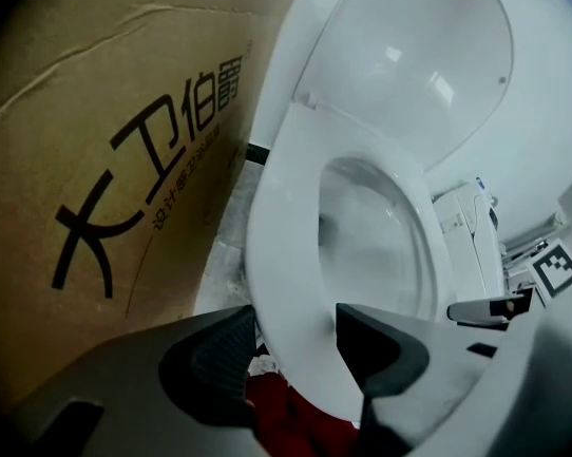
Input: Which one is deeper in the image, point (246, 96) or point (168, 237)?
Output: point (246, 96)
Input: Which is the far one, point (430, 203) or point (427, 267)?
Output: point (430, 203)
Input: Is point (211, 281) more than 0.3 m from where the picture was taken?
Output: yes
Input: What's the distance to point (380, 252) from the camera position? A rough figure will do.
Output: 0.32 m
